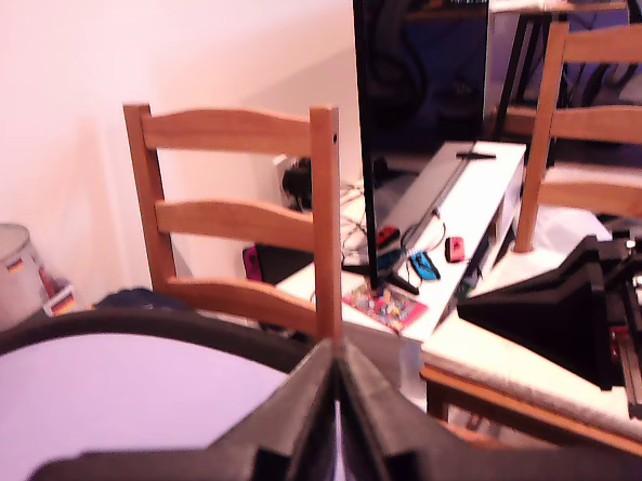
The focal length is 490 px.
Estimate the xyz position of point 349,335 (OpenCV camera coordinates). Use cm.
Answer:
(5.9, 20.0, 102.7)

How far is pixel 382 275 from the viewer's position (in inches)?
42.80

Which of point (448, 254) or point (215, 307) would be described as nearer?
point (215, 307)

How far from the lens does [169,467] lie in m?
0.056

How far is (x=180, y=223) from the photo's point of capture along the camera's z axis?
2.491ft

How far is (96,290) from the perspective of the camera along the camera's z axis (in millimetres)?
786

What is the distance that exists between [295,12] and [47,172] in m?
0.698

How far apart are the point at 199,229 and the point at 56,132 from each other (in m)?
0.234

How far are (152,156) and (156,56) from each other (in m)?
0.190

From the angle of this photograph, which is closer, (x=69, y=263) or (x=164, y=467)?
(x=164, y=467)

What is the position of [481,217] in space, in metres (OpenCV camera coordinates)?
(0.435, -0.062, 1.339)

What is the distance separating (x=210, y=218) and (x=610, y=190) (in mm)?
700

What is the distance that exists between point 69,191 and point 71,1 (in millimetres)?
260

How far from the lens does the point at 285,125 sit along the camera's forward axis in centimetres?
62.3

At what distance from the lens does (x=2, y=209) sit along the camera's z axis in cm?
63.3

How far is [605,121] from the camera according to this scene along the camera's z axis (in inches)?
33.74

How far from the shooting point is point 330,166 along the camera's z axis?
0.599 m

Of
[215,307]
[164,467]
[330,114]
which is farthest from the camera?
[215,307]

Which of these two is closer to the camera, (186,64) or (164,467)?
(164,467)

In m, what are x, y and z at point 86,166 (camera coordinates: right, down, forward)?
(-0.349, -0.110, 0.728)

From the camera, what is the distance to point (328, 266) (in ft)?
2.140

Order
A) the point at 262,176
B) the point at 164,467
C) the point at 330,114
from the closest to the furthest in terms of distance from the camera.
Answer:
the point at 164,467 → the point at 330,114 → the point at 262,176

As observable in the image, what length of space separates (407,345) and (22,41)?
79.5 cm
